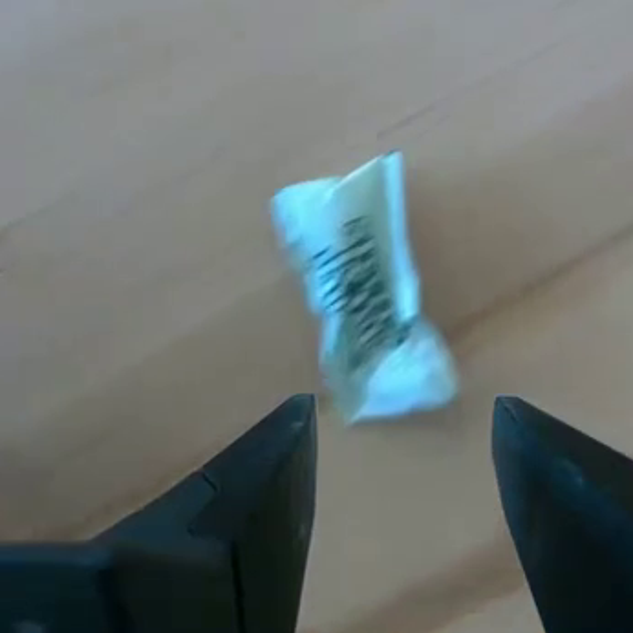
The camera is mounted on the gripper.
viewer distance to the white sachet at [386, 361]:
5.4 inches.
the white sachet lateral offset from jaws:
0.1 inches to the left.
